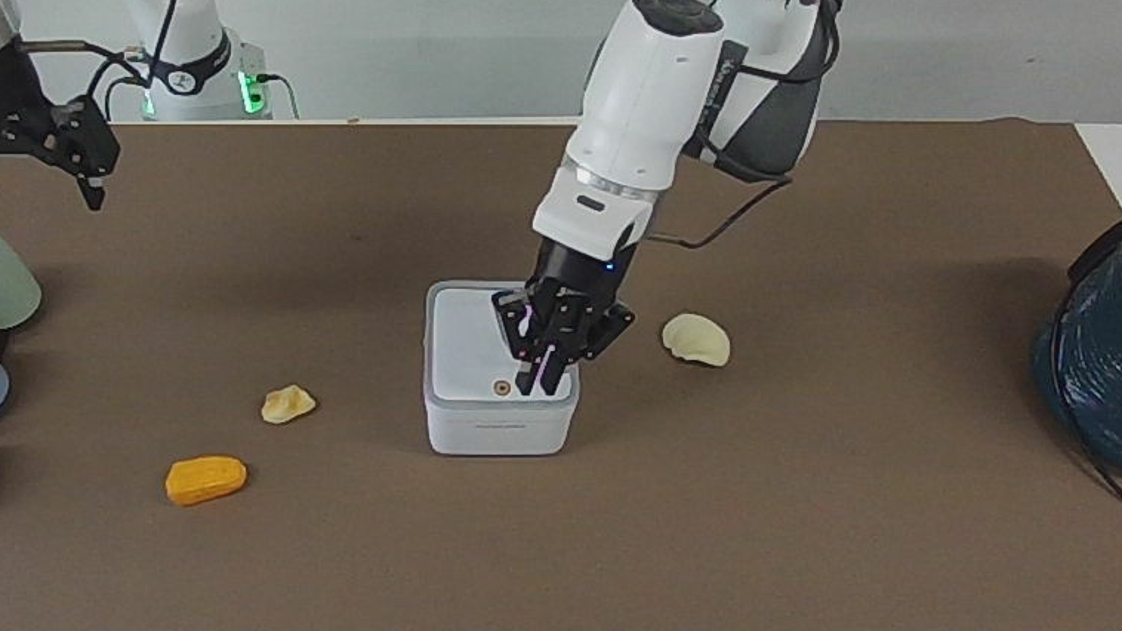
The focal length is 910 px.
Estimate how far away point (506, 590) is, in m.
0.88
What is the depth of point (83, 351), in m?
1.02
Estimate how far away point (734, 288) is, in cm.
109.1
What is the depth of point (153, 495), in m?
0.92
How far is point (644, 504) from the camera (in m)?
0.93
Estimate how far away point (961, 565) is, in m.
0.90
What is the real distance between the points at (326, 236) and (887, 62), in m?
1.49
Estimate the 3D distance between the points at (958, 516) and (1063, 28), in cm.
150.4
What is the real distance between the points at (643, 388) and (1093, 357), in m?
0.45
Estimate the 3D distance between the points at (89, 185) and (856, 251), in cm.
87.6
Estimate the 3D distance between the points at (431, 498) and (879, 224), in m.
0.67
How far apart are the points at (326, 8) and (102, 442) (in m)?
1.15
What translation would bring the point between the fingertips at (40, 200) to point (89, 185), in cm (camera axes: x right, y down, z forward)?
5.1, -0.9, -2.4
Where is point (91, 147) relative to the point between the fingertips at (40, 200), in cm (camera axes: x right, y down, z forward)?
6.9, -3.3, -6.5
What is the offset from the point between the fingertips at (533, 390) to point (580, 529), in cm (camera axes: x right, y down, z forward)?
5.2, 14.7, 8.1
